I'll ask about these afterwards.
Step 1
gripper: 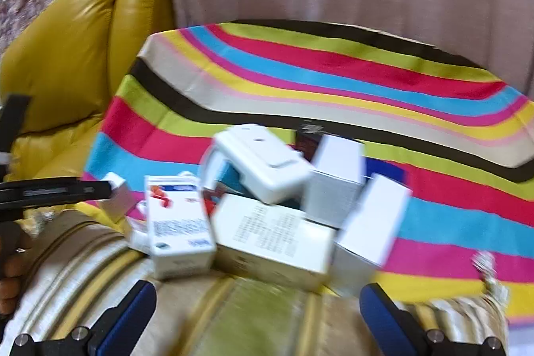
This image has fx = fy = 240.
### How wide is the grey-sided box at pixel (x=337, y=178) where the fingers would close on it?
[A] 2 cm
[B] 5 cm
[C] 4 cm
[C] 4 cm

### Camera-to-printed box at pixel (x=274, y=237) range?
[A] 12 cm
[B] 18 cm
[B] 18 cm

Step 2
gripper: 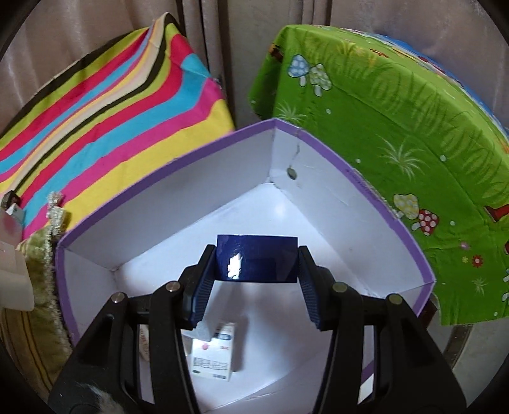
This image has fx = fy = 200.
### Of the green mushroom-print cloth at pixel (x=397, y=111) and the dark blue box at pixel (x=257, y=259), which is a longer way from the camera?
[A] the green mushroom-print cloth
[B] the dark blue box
[A] the green mushroom-print cloth

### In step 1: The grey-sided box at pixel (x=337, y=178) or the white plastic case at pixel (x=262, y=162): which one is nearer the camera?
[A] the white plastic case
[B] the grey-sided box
[B] the grey-sided box

